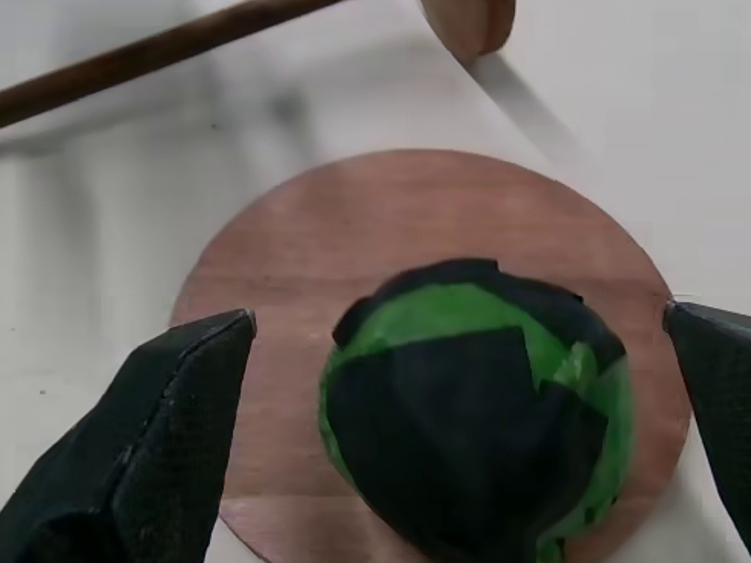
Operator: Looking at the picture, what's the actual width of the ball at column 477, row 418 in cm? Answer in a sentence.
Robot: From the image, the width of the ball at column 477, row 418 is estimated at 5.7 centimeters.
